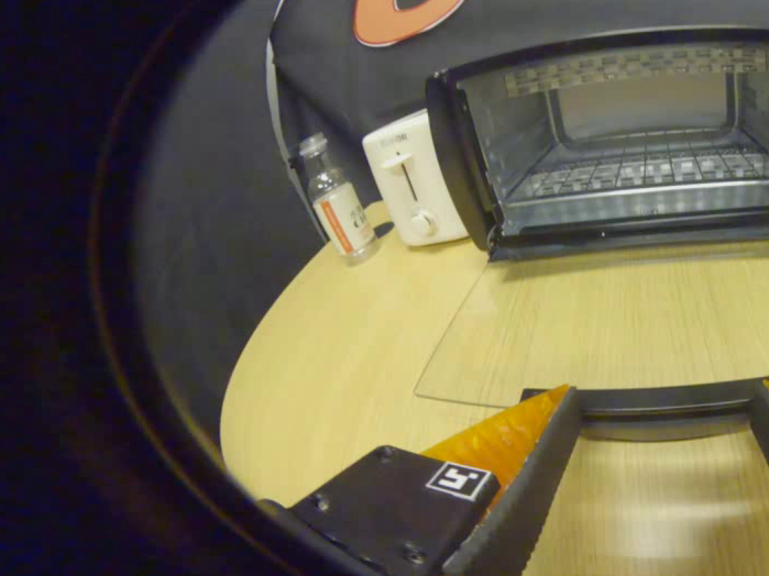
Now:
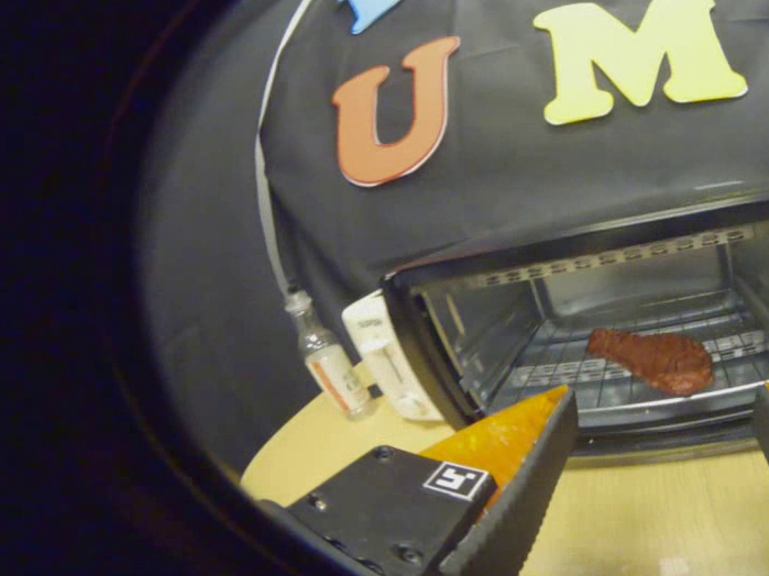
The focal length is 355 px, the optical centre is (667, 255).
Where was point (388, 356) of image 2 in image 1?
[406, 172]
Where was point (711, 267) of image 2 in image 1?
[719, 105]
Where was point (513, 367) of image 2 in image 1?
[528, 174]
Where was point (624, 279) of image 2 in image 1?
[635, 110]
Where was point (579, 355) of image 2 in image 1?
[590, 168]
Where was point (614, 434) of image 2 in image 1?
[623, 227]
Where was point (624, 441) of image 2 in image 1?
[632, 233]
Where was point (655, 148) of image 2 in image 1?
[675, 11]
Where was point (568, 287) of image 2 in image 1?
[579, 115]
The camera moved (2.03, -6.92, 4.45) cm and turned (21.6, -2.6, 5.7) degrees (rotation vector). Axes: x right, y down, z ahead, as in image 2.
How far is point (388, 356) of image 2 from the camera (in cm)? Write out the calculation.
Match in image 1: (406, 172)
Lens distortion: too large to triangulate
Depth: about 24.4 cm
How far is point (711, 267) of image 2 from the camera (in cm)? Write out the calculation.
Match in image 1: (719, 105)
Lens distortion: too large to triangulate
Depth: about 41.1 cm
